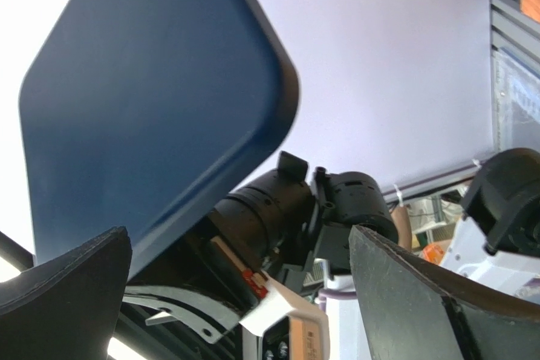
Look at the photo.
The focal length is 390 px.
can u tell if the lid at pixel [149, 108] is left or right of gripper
Left
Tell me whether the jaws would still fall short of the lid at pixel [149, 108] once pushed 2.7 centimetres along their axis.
Yes
